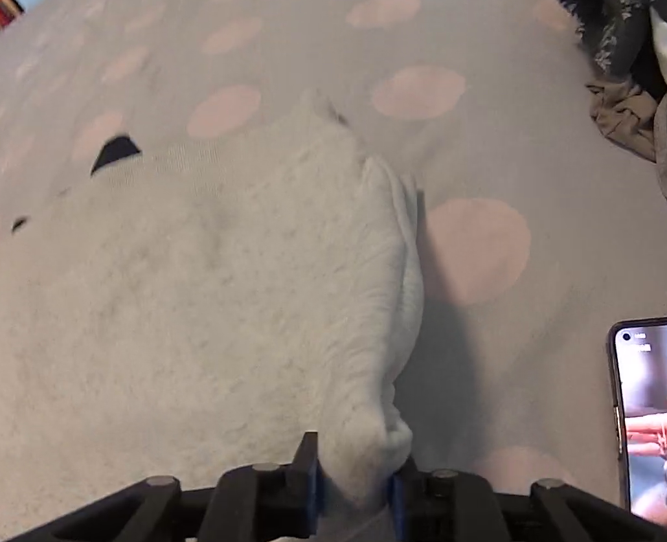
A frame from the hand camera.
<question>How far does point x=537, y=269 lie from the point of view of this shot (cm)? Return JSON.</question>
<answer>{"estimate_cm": 25.7}</answer>
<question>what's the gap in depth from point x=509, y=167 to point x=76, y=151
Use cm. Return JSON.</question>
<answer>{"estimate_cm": 19.4}</answer>
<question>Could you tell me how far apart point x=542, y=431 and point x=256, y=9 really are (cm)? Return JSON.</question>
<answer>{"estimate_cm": 54.7}</answer>
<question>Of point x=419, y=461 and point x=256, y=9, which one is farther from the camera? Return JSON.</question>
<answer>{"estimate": "point x=256, y=9"}</answer>
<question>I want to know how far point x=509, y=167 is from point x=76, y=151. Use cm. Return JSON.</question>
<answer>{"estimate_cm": 45.7}</answer>
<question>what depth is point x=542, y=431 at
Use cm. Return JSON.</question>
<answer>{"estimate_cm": 21.3}</answer>
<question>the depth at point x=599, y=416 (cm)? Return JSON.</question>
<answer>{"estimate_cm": 20.7}</answer>
